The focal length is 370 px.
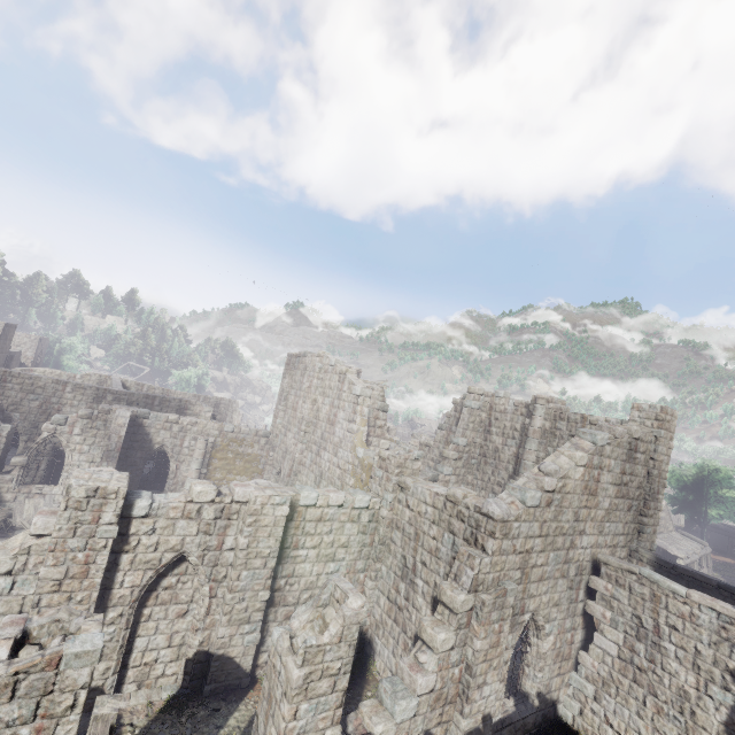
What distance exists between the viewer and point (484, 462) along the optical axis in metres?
22.6

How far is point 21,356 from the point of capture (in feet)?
147

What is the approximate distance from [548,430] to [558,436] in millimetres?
594

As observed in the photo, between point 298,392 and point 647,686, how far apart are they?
2101 centimetres

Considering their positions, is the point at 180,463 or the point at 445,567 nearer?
the point at 445,567

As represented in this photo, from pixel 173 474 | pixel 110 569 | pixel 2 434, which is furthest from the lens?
pixel 173 474

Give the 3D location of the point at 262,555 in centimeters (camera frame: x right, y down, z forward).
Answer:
(-333, 596, 1166)

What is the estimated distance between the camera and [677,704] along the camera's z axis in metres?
10.6

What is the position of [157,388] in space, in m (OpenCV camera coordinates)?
(-19.78, 2.01, 34.69)

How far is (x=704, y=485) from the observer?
44969 mm

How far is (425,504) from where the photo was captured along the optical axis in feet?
42.6

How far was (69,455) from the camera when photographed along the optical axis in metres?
20.6

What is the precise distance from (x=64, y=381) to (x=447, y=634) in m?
26.0

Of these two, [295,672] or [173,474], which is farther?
[173,474]

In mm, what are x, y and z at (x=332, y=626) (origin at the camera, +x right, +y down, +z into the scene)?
(-717, 5302, 7523)

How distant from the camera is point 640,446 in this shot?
588 inches

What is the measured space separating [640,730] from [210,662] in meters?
13.1

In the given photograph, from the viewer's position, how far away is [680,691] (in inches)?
418

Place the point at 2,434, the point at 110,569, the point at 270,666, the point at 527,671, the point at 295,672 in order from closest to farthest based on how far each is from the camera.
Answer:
the point at 295,672 < the point at 270,666 < the point at 110,569 < the point at 527,671 < the point at 2,434

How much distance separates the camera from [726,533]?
1874 inches

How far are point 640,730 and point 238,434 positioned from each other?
2317 cm

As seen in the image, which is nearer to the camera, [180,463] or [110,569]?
[110,569]

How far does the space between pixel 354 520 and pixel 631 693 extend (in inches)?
396
